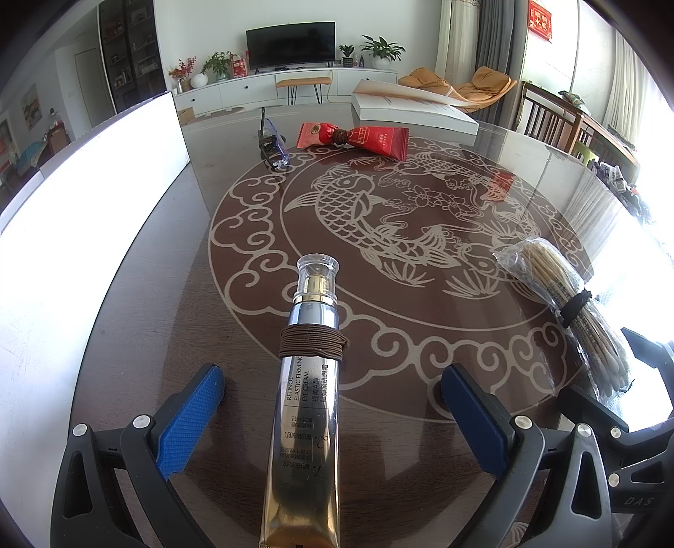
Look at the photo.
Which sits further from the lens, the spot at pixel 381,281 or the spot at pixel 312,404?
The spot at pixel 381,281
camera to the spot at pixel 177,273 distance pls
0.15 m
Where along the depth axis is the spot at pixel 531,172, counting from the camera?
0.27 m
How much distance separates the camera from the spot at pixel 363,108?
0.32 m
How far off is the spot at pixel 400,214 from whoever took this picture?
0.19 m
How far is the spot at pixel 400,214 to the spot at pixel 437,463?
0.16 m
